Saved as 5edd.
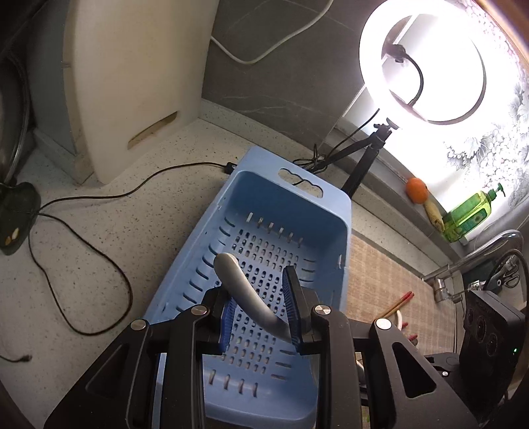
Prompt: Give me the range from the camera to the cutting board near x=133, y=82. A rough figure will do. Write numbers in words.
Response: Nineteen centimetres

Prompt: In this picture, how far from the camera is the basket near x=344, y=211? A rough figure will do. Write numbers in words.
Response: Twenty-eight centimetres

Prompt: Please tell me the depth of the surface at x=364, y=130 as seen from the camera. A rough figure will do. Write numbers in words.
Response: Forty-two centimetres

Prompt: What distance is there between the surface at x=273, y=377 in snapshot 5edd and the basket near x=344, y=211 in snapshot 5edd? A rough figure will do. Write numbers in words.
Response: Twenty-five centimetres

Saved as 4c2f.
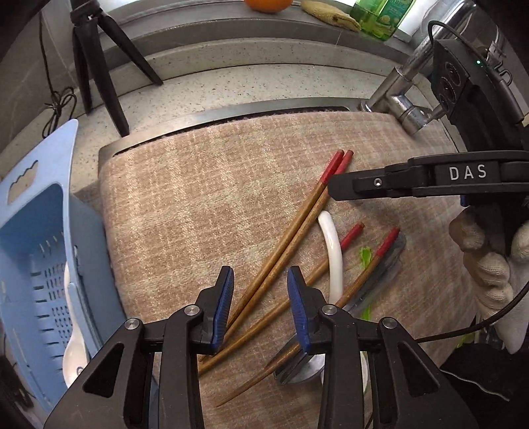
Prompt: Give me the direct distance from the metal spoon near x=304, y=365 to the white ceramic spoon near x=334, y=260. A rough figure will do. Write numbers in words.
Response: Eight centimetres

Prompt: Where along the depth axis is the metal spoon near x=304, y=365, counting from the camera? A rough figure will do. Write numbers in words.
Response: Eleven centimetres

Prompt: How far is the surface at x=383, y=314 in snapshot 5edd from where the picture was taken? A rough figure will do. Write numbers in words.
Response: Twenty-six centimetres

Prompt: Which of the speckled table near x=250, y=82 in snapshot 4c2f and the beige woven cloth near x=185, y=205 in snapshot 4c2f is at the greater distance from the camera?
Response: The speckled table

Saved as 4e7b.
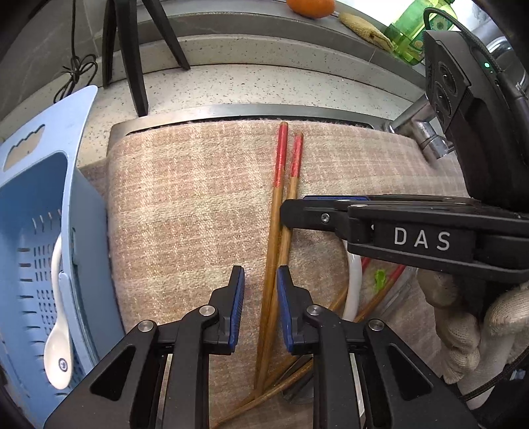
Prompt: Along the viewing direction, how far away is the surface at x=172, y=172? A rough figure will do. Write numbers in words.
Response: Thirteen centimetres

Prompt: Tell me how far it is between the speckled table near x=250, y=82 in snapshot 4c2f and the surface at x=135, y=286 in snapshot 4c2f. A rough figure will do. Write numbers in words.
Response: Twenty-eight centimetres

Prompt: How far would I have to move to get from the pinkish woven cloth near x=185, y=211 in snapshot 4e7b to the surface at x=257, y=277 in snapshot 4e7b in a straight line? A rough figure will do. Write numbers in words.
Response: Seven centimetres

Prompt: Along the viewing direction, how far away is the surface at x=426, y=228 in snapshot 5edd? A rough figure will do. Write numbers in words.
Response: Forty-four centimetres

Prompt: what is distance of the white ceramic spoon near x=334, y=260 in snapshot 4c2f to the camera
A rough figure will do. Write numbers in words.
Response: Fourteen centimetres

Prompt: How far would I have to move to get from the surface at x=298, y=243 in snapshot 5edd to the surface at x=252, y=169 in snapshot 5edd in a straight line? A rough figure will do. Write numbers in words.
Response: Fourteen centimetres

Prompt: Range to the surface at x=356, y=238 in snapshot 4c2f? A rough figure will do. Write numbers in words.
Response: Sixteen centimetres

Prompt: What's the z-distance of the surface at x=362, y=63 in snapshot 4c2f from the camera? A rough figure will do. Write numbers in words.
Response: Twenty-nine centimetres

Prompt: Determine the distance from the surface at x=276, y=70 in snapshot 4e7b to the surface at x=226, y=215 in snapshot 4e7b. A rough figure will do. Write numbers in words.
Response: Twenty-five centimetres

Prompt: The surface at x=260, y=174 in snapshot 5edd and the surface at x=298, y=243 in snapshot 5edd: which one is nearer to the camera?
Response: The surface at x=260, y=174 in snapshot 5edd

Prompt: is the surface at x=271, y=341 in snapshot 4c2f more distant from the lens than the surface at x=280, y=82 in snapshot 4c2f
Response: Nope

